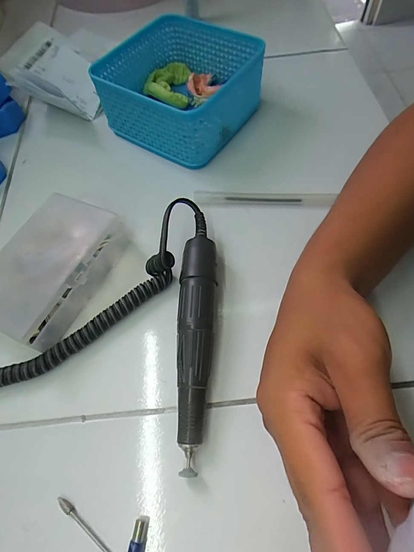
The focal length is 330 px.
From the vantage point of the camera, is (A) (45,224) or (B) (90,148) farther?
(B) (90,148)

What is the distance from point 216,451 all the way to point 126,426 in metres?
0.064

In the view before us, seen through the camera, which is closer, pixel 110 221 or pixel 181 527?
pixel 181 527

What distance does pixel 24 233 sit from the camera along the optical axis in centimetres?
25.8

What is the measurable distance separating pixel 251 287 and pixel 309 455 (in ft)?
0.484

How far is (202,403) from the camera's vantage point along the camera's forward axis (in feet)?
0.680

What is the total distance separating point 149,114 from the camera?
11.53 inches

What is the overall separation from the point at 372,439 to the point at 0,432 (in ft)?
0.755

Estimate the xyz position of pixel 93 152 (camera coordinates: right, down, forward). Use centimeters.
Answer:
(-12.1, -13.2, 34.8)

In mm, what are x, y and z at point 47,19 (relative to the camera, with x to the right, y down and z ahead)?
(-239, -383, 486)

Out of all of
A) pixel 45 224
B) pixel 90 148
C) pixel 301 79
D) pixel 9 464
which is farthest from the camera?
pixel 301 79

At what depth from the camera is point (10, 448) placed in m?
0.217

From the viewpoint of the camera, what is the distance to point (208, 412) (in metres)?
0.220

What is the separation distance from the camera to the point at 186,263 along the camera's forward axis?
24.6 centimetres

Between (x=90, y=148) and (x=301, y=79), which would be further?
(x=301, y=79)

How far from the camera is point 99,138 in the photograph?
0.358 meters

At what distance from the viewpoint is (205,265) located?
0.242m

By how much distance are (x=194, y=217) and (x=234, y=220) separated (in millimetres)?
41

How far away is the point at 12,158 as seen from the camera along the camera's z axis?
1.143ft

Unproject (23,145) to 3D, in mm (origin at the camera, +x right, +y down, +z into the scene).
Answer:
(-200, -143, 354)

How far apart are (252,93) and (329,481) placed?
0.341m

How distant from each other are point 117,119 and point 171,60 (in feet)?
0.393

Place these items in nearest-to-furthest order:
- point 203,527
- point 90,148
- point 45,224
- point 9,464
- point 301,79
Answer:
point 203,527 → point 9,464 → point 45,224 → point 90,148 → point 301,79
